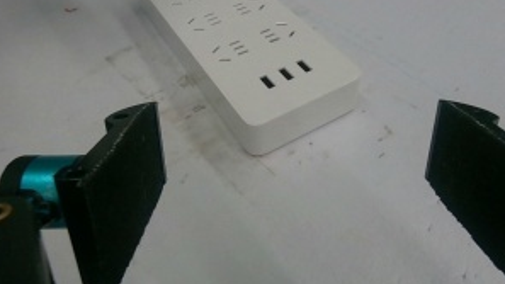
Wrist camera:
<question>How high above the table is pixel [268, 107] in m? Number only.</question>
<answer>0.030</answer>
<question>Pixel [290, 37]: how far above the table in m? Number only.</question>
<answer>0.030</answer>
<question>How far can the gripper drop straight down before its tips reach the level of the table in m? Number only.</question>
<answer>0.095</answer>
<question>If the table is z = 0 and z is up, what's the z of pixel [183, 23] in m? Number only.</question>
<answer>0.029</answer>
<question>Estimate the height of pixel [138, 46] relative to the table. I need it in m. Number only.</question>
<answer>0.000</answer>
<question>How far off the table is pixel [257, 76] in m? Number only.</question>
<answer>0.030</answer>
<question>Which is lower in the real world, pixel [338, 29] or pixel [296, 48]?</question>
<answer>pixel [338, 29]</answer>
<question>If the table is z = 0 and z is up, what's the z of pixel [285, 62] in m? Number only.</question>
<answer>0.030</answer>
